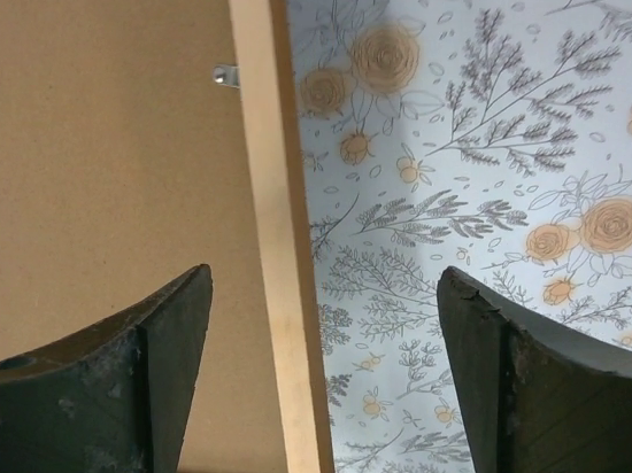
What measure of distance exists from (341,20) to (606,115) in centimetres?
16.6

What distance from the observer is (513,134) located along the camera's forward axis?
26.8cm

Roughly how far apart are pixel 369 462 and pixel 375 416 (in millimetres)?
51

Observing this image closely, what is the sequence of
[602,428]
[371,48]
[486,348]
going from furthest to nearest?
[371,48]
[486,348]
[602,428]

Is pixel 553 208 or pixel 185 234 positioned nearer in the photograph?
pixel 185 234

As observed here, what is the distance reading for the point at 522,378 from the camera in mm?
86

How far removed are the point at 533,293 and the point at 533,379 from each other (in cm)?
25.3

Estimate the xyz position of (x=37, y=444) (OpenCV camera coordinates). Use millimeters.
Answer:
(-38, 28, 63)

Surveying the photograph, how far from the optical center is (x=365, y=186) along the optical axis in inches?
11.40

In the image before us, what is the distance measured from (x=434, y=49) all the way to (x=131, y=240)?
7.86 inches

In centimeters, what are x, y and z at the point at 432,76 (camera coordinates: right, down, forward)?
(6.9, -9.4, 25.9)

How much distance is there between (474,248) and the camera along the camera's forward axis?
300 millimetres

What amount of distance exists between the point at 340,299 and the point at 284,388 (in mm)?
150

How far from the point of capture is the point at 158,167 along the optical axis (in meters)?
0.234

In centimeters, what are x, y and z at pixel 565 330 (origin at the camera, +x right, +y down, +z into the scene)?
(5.2, 1.9, 9.1)

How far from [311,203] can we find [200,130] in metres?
0.096

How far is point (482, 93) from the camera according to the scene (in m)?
0.260

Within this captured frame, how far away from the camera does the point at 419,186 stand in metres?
0.286

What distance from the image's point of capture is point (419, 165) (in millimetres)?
281

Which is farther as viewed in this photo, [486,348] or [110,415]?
[486,348]

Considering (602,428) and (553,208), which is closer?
(602,428)

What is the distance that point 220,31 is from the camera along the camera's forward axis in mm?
219

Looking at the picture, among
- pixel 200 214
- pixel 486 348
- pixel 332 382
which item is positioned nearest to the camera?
pixel 486 348
